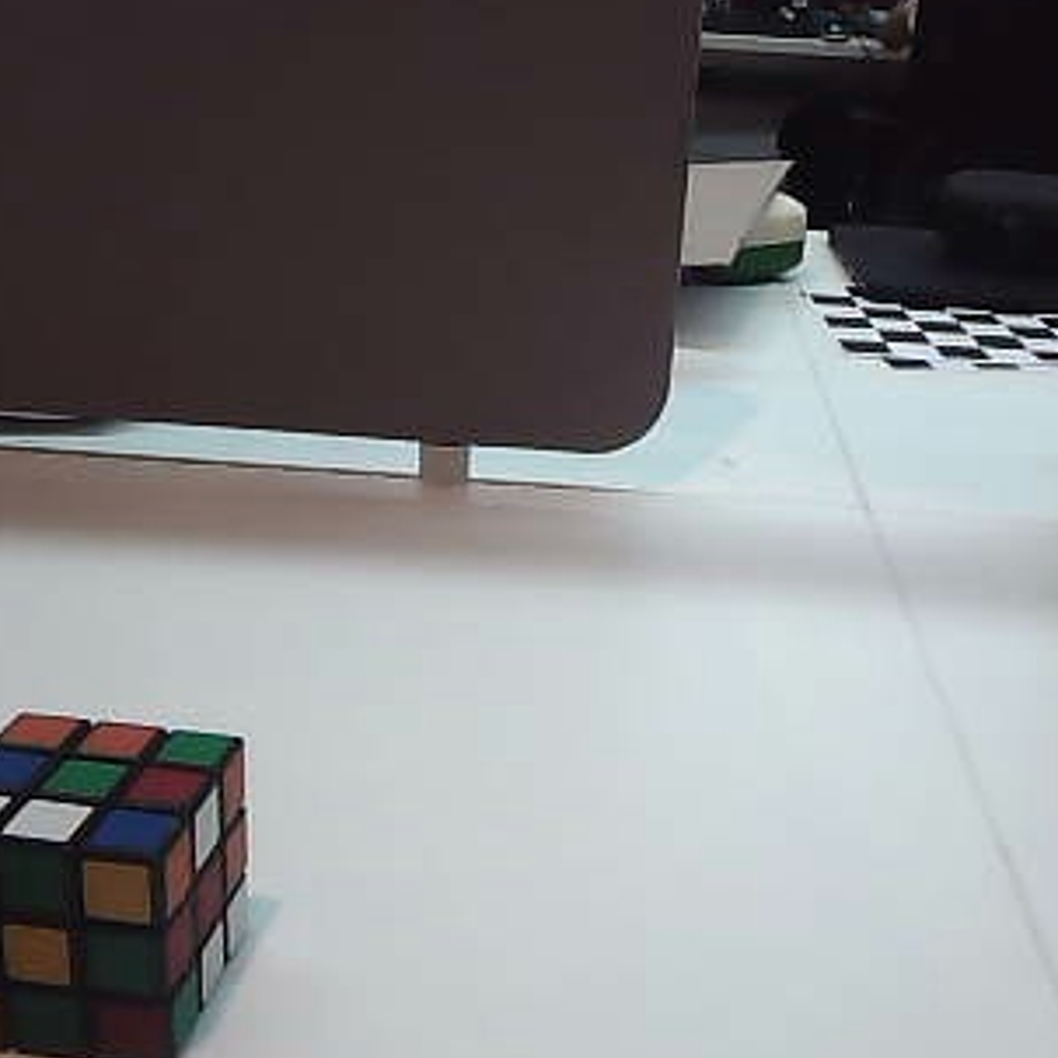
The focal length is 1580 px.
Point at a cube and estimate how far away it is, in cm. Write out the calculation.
Position in the image: (82, 857)
Opposite edges: (52, 1057), (91, 721)
Apparent size = √((91 - 52)² + (1057 - 721)²) = 338 px
Real size ≈ 7.9 cm
Depth = focal length · real size / apparent size = 1580 · 7.9 / 338 = 36.9 cm
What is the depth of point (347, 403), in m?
0.719
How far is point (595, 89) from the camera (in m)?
0.652
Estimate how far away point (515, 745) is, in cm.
51.9
